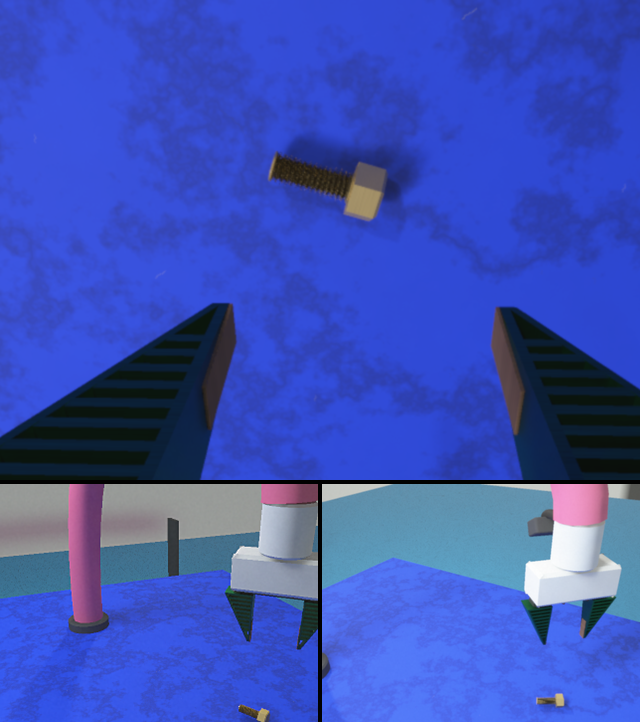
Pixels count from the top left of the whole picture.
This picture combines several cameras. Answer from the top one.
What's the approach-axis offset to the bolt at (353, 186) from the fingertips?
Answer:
4.1 in forward.
